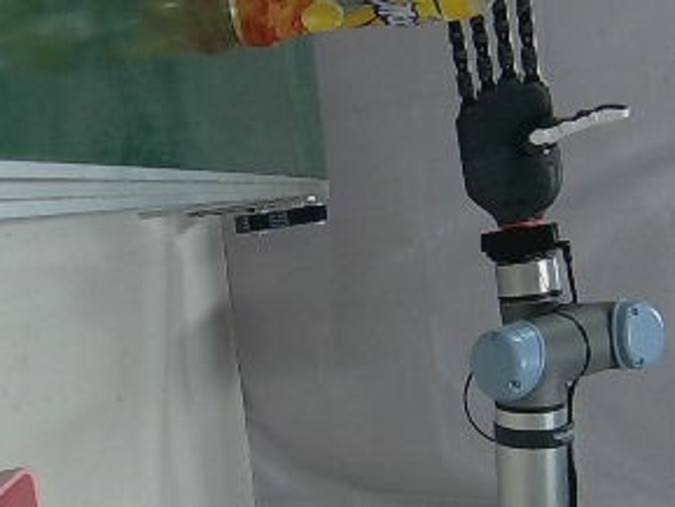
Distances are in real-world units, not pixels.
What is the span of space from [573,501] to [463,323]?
488 mm

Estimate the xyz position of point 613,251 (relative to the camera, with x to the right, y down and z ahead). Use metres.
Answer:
(0.393, -0.002, 1.582)

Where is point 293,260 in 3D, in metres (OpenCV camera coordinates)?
(-0.068, 0.011, 1.633)

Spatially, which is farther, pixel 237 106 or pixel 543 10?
pixel 543 10

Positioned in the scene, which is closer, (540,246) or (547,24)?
(540,246)

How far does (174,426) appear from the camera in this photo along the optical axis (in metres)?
1.25

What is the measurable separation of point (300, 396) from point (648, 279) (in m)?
0.54

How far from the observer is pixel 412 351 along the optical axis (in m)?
1.62

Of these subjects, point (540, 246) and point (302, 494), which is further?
point (302, 494)

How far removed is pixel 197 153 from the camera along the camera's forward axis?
632 mm

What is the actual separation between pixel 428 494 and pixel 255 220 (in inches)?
22.58

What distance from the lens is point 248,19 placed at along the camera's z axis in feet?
2.75

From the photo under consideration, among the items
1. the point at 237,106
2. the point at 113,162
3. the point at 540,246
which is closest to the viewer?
the point at 113,162

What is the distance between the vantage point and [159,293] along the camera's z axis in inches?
49.50

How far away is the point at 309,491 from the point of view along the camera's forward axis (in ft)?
5.45

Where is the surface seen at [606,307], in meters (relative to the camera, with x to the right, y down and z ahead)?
(0.293, 0.060, 1.206)

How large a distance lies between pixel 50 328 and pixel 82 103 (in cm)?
51.2

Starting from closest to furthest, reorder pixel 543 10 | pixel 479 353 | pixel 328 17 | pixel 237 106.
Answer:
pixel 237 106, pixel 328 17, pixel 479 353, pixel 543 10

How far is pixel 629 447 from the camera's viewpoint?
5.232 feet

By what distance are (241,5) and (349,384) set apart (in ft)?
2.96

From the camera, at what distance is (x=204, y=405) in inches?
55.32

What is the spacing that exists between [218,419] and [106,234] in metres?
0.49

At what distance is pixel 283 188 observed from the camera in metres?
0.97
